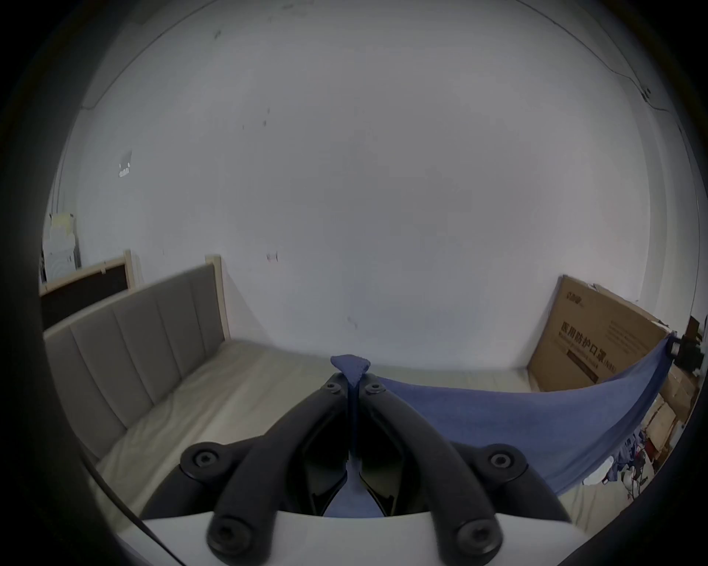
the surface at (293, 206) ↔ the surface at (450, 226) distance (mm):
558
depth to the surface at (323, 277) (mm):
761
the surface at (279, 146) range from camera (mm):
639
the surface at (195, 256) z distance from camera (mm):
804
